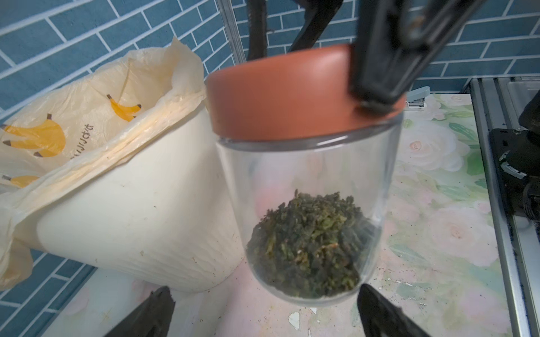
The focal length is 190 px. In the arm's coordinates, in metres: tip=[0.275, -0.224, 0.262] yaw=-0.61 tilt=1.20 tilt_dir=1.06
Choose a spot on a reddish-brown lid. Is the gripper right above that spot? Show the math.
Reddish-brown lid: pixel (282, 97)
Where the gripper would land: (305, 334)
Error right in the image ≈ 0.024 m (as if seen from straight overhead; perspective puts the point's pixel left of the landing spot)
Error up in the image ≈ 0.030 m
Image right, in the arm's axes = (cos(yaw), sin(yaw)) = (cos(-0.61), sin(-0.61)) = (0.820, -0.573)
Image up, in the arm's axes = (-sin(yaw), cos(yaw)) = (0.573, 0.820)
Move = error right · image right + error up · image up = 0.024 · (0.820, -0.573) + 0.030 · (0.573, 0.820) = (0.037, 0.011) m
New position = tip + move = (0.275, -0.224) + (0.037, 0.011) = (0.312, -0.213) m
Length of the move = √(0.037² + 0.011²) = 0.039 m
Lined up (within 0.02 m)? 0.039 ≥ 0.02, so no
